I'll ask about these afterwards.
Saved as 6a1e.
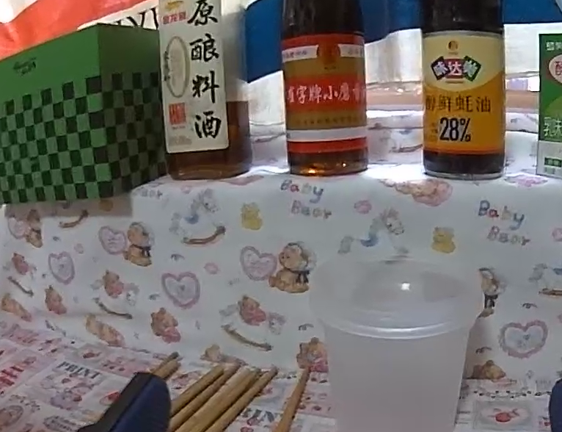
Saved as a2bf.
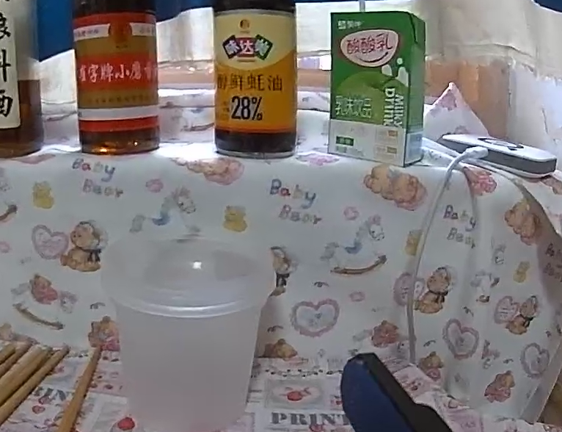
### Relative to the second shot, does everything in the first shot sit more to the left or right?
right

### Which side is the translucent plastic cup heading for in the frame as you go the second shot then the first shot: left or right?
right

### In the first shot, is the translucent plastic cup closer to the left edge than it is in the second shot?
no

